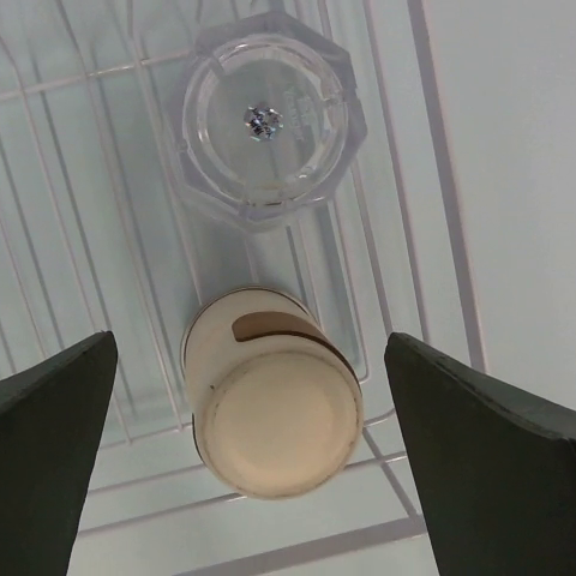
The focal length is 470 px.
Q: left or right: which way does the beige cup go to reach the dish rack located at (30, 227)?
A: left
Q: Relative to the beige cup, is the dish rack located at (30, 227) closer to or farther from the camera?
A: farther
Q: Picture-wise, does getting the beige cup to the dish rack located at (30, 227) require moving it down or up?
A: up
